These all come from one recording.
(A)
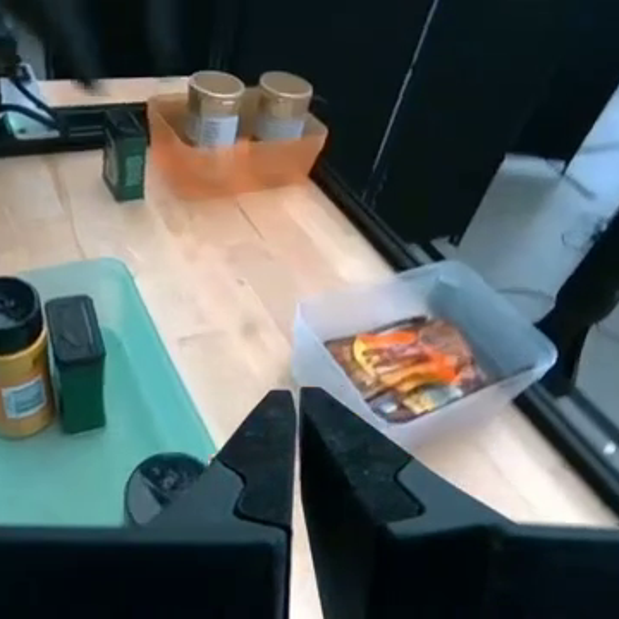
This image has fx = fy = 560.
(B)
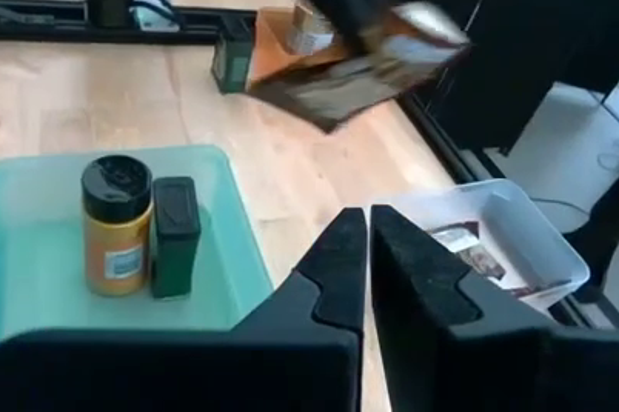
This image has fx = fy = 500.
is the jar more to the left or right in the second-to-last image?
left
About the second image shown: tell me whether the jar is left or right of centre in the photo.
left
